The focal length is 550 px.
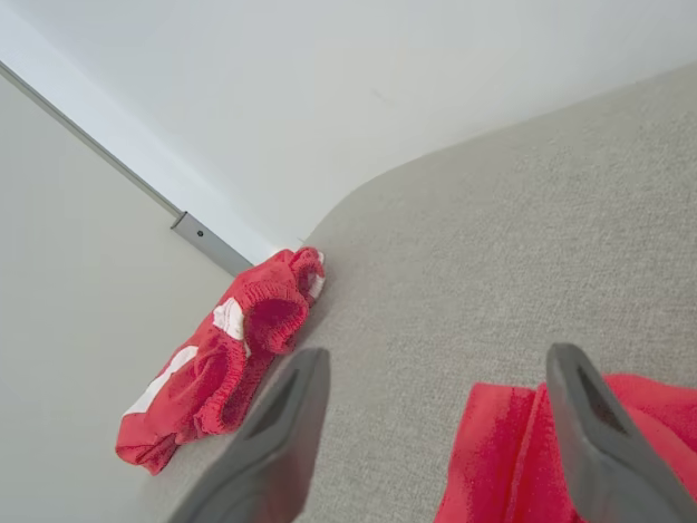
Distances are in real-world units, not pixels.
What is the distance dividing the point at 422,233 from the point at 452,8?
29.8 centimetres

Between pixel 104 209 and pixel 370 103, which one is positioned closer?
pixel 370 103

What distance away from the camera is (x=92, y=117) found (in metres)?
1.072

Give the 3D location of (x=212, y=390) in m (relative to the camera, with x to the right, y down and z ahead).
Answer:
(-0.094, 0.092, 0.402)

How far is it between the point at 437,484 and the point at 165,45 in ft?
2.712

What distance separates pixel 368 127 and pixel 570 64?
296 mm

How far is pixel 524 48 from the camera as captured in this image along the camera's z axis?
0.541 m

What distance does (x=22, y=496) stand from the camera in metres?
0.937

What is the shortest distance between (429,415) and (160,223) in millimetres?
987

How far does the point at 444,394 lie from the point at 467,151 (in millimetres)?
248

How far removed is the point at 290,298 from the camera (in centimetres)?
39.3

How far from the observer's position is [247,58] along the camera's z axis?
0.796 meters

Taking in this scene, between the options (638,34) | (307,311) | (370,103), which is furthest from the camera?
(370,103)

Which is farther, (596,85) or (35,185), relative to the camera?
(35,185)

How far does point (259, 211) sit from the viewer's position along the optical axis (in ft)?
3.575

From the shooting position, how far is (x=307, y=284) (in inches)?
17.25

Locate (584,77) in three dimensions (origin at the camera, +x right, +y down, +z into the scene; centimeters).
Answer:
(22.6, -17.8, 51.9)

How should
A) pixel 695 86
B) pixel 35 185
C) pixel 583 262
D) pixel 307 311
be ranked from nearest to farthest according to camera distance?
1. pixel 583 262
2. pixel 695 86
3. pixel 307 311
4. pixel 35 185

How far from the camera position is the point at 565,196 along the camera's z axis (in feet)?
0.901

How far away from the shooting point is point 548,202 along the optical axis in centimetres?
28.2

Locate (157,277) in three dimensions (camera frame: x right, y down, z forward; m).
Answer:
(-0.348, 0.034, 1.117)

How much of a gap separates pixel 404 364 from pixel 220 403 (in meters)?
0.162

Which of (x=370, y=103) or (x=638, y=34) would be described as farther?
(x=370, y=103)
